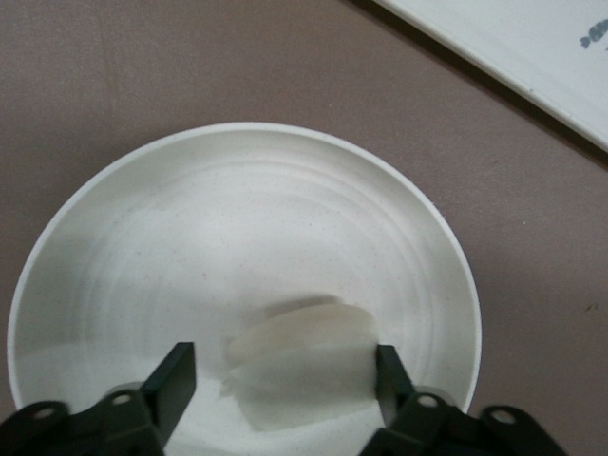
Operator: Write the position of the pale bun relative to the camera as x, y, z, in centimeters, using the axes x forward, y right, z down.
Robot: (14.1, -0.3, 4.6)
